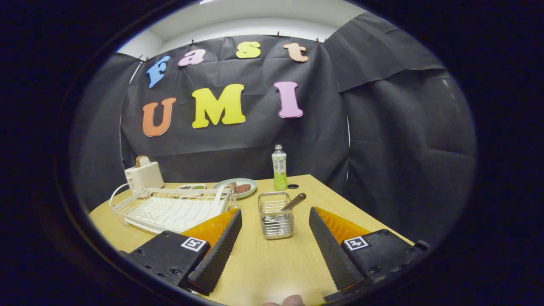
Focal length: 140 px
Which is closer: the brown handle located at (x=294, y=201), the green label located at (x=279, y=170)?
the brown handle
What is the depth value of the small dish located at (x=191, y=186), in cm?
roughly 58.5 cm
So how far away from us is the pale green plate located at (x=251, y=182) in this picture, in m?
roughly 0.615 m
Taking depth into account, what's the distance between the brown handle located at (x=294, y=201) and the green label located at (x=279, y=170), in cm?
roughly 29.7 cm
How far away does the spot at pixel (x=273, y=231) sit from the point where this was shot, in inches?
roughly 10.3 in
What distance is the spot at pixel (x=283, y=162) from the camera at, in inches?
roughly 21.2 in
